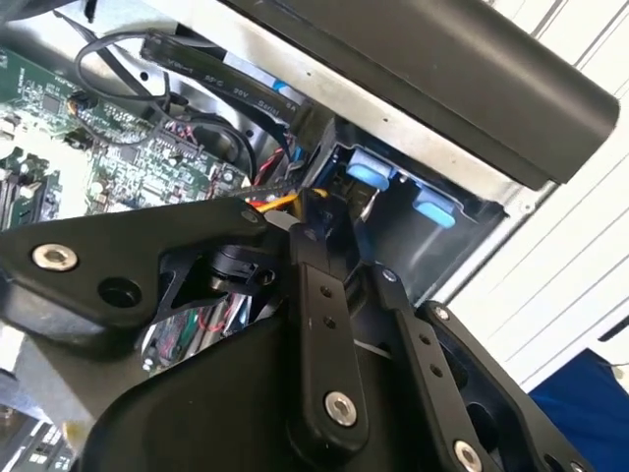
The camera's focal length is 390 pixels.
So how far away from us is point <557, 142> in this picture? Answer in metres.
0.129
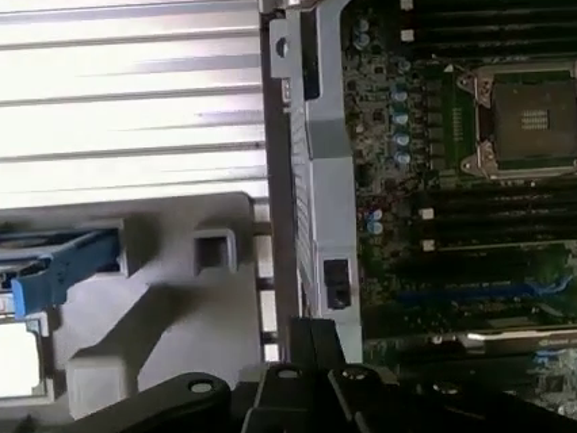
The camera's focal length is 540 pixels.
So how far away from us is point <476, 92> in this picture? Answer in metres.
0.351
